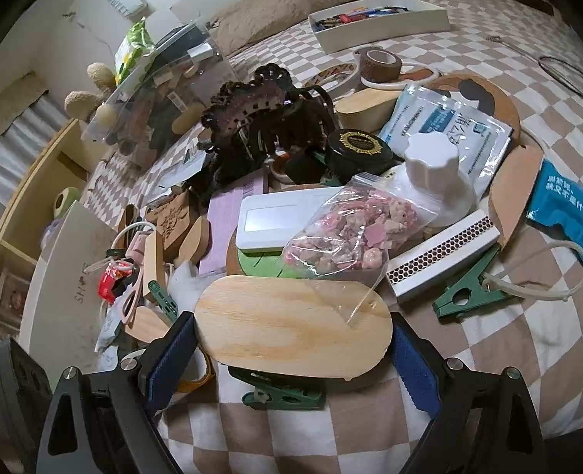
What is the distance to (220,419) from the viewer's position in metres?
0.12

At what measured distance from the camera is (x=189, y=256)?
19.2cm

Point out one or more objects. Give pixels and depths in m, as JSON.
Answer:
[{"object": "wooden board", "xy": [290, 326], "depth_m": 0.096}]

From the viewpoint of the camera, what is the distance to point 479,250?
0.09 meters

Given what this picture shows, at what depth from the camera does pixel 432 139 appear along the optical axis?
0.320 feet

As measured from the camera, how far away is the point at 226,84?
15.4 cm

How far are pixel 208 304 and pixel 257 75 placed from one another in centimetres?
16.6

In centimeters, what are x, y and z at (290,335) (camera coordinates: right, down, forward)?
(-0.1, 4.1, 9.5)

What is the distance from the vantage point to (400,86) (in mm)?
166

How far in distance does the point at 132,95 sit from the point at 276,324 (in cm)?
52.9

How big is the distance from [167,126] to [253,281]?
511 millimetres

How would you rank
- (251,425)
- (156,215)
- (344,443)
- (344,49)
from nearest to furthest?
(344,443) < (251,425) < (156,215) < (344,49)

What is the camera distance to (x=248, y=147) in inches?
8.35

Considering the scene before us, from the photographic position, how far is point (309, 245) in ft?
0.40

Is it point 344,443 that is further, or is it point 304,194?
point 304,194

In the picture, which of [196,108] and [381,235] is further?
[196,108]

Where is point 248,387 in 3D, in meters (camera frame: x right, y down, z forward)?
(-0.027, 0.095, 0.128)

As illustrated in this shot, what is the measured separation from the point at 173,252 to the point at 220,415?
6.66 inches
